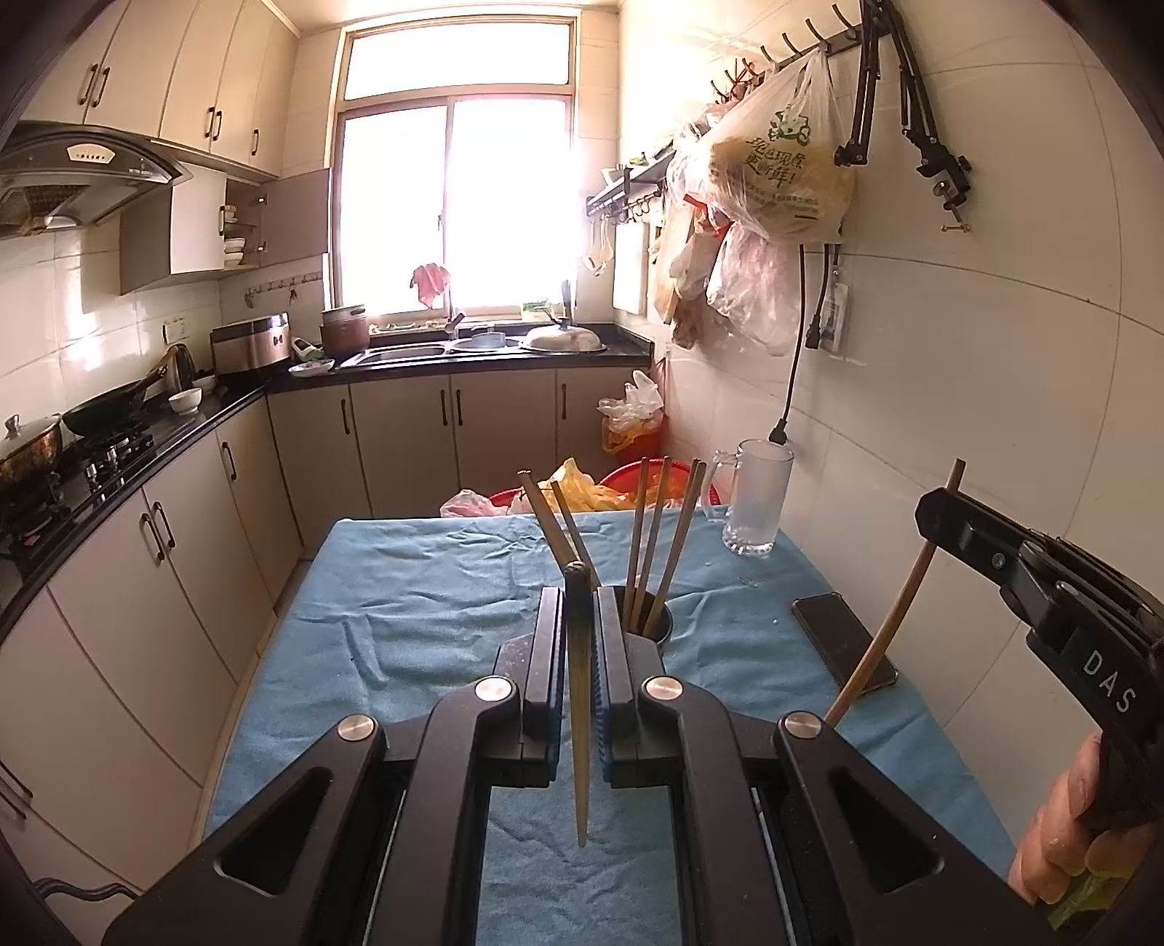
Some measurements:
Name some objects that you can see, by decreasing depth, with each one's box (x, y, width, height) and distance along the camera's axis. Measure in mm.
1. white plastic bag: [598, 370, 66, 63], 1347 mm
2. silver rice cooker: [210, 312, 82, 64], 1240 mm
3. white plastic bag: [440, 490, 67, 28], 1045 mm
4. white plastic bag: [707, 226, 93, 130], 727 mm
5. clear glass mug: [701, 439, 93, 118], 567 mm
6. white plastic bag: [685, 48, 170, 195], 474 mm
7. black smartphone: [792, 592, 106, 101], 449 mm

